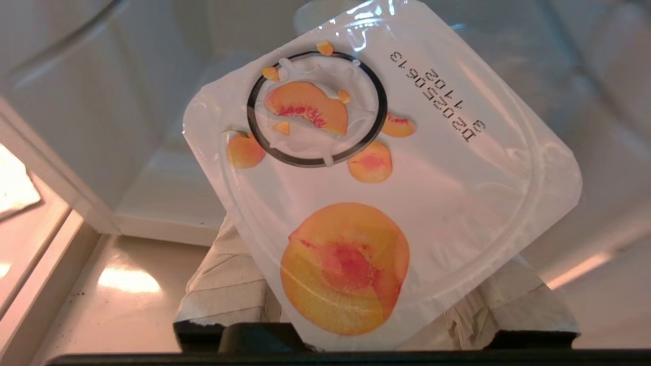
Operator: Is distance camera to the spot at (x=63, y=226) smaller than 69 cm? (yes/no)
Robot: Yes
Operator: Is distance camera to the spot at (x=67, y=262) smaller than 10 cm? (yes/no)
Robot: No
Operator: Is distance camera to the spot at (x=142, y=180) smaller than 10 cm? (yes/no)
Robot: No
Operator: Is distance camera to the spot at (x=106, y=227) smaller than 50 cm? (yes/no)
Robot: Yes
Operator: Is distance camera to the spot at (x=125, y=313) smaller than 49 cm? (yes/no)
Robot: Yes
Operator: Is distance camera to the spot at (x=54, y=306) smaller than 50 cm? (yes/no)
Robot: Yes
